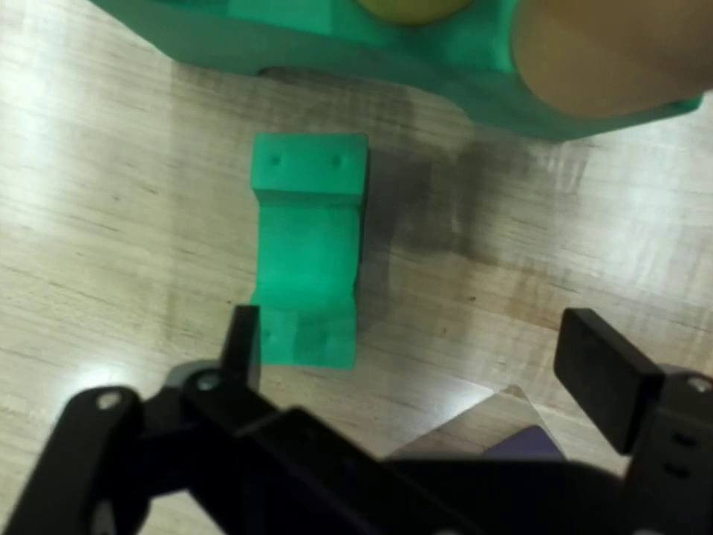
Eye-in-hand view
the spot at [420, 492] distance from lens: 77mm.
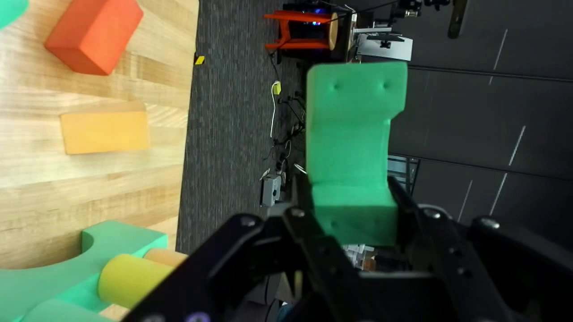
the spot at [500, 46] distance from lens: 4166mm.
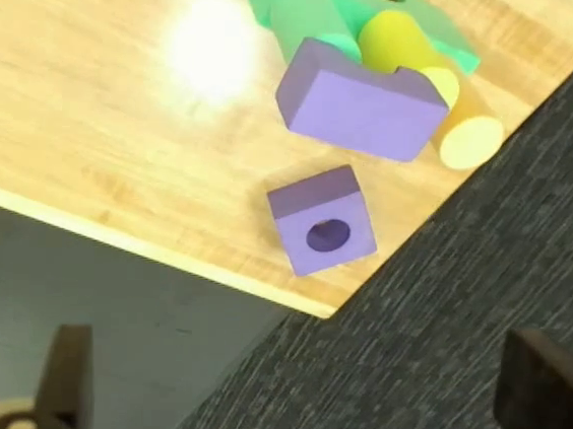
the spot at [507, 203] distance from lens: 2225mm.
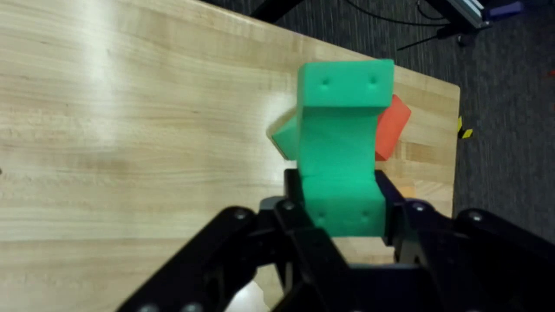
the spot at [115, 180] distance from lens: 278mm.
